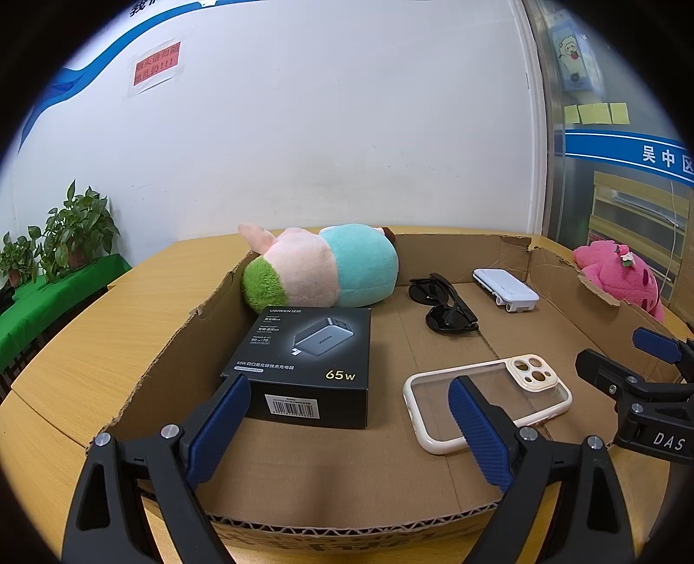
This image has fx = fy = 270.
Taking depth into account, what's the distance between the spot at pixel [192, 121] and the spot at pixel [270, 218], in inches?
16.9 inches
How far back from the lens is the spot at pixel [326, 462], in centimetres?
13.5 centimetres
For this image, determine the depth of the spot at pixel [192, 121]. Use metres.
0.581 metres
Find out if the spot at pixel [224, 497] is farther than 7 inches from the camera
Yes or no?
no
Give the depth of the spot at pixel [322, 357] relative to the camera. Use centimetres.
16.2 centimetres
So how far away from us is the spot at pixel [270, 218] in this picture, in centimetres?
74.4 centimetres
